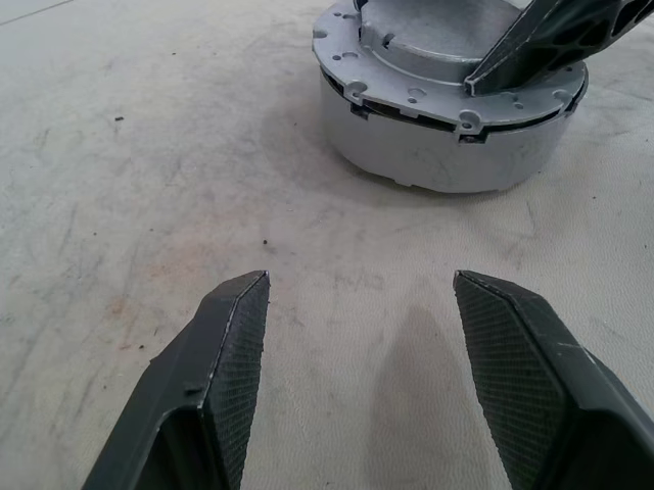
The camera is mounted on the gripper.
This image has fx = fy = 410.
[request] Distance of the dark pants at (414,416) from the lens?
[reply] I can't spot any dark pants.
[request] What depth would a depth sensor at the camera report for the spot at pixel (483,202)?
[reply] 12.2cm
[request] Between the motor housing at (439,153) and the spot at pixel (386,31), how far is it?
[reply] 3.9cm
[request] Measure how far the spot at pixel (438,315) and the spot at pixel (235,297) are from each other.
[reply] 4.5cm
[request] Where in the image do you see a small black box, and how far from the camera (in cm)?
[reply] I can't spot any small black box.
